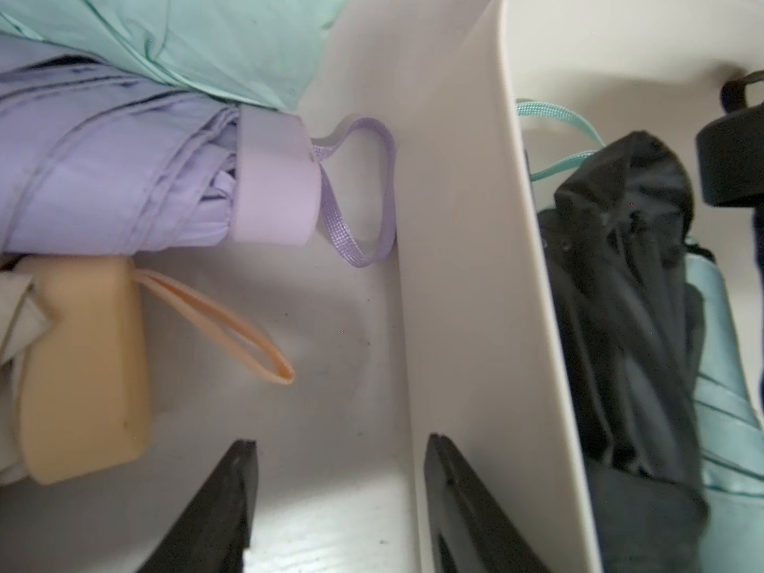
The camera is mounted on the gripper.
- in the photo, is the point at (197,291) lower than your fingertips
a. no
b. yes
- a
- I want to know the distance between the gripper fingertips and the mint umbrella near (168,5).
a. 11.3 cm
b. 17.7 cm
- a
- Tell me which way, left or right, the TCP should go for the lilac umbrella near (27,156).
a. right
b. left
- b
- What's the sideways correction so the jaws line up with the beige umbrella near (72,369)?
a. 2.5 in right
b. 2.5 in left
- b
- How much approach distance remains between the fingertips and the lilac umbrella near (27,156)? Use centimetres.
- 0.9 cm
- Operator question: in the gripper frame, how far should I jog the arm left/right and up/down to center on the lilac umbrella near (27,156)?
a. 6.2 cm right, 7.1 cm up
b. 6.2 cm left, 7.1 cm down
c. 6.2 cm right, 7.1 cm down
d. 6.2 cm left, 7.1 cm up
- d
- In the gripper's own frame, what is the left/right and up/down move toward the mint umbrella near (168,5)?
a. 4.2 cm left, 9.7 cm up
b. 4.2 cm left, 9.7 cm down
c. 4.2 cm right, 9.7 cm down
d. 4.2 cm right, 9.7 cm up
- a
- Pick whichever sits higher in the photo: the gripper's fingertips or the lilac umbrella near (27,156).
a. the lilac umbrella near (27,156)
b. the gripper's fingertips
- a
